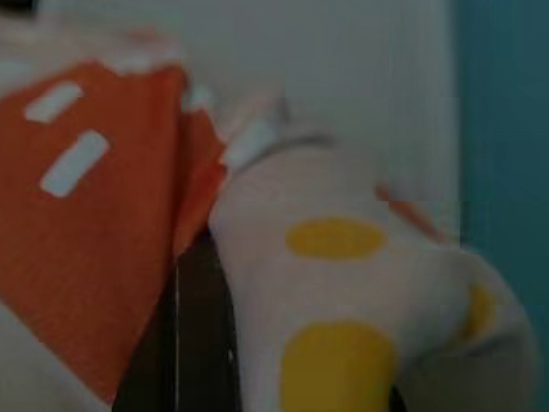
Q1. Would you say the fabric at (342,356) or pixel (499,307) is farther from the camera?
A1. That would be pixel (499,307).

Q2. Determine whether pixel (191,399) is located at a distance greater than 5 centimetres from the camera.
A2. yes

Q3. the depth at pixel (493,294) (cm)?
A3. Close to 8.6 centimetres.

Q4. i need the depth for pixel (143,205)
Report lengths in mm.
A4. Around 104 millimetres.

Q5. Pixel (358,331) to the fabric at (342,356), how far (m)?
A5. Around 0.003 metres.

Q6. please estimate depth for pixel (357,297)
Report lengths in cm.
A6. Estimated at 6.8 centimetres.

